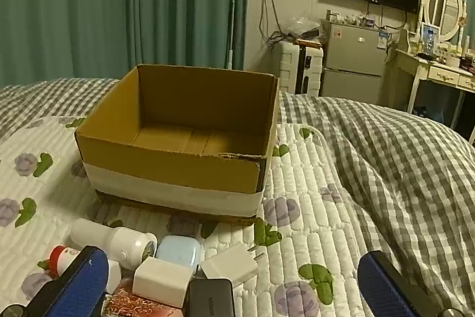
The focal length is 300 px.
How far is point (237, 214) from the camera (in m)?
0.348
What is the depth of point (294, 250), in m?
0.320
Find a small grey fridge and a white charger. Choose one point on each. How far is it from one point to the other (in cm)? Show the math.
Small grey fridge: pixel (355, 63), depth: about 174.0 cm
White charger: pixel (235, 263), depth: about 30.9 cm
Gap across the image: about 107.0 cm
Depth gap = 174.0 - 30.9 = 143.1 cm
Distance = sqrt(gap across the image^2 + depth gap^2) = sqrt(107.0^2 + 143.1^2) = 178.7 cm
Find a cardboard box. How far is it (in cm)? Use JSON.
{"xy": [176, 138], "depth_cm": 48.1}
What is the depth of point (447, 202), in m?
0.287
